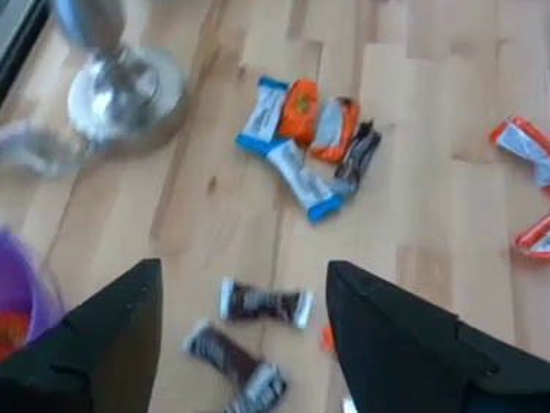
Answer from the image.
### Find out if the spot at 234,5 is farther than 29 cm from the camera
Yep.

### Estimate the distance between the camera and the spot at 283,82. I need it in cm.
The depth is 49.6 cm.

### Depth reading at the spot at 364,337? I need it in cm.
The spot at 364,337 sits about 9.0 cm away.

### Where along the depth axis is the spot at 430,402, counting from the camera? I need it in cm.
The depth is 7.1 cm.

### How far off is the spot at 351,40 from whoever took this picture? I need it in cm.
The spot at 351,40 sits about 54.1 cm away.

### What's the distance between the spot at 183,79 and the spot at 283,82? I need it in cm.
Close to 11.5 cm.

### Estimate, in the real 3D scene, the distance from the spot at 430,402 to the spot at 479,27. I need it in cm.
Roughly 55.4 cm in a straight line.

